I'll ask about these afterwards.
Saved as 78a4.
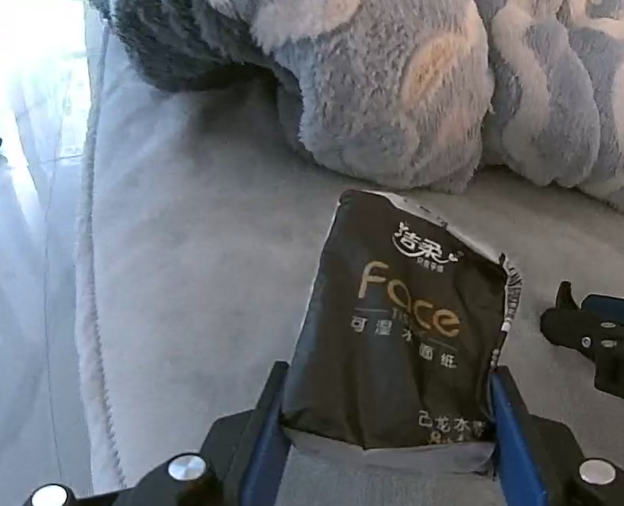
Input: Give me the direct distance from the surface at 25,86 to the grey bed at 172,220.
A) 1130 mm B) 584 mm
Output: A) 1130 mm
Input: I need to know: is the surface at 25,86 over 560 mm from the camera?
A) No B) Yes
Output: B) Yes
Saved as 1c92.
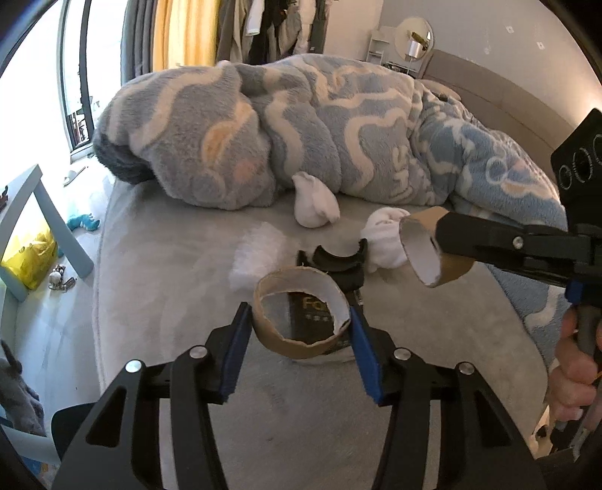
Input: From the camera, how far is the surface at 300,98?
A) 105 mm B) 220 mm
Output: B) 220 mm
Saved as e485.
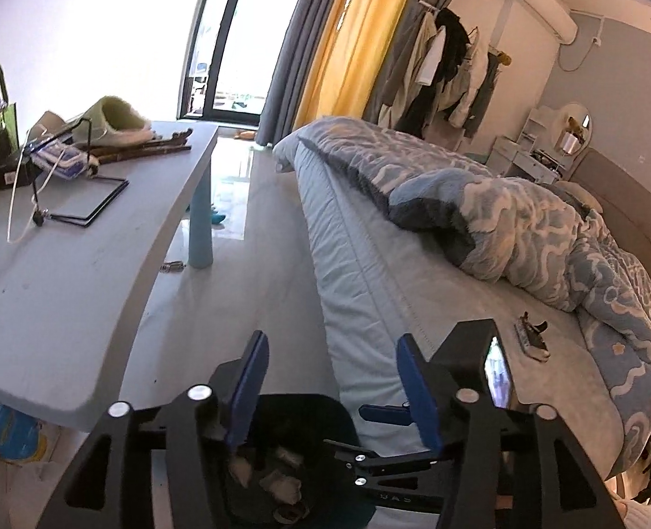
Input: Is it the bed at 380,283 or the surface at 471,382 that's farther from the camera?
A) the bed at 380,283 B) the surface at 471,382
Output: A) the bed at 380,283
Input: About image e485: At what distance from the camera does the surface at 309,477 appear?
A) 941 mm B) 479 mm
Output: B) 479 mm
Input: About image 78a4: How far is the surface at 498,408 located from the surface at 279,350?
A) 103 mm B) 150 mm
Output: A) 103 mm
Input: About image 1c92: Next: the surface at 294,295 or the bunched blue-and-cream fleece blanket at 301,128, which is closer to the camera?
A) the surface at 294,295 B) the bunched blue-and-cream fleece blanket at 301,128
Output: A) the surface at 294,295
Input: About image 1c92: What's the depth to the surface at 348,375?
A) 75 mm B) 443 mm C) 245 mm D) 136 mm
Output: D) 136 mm
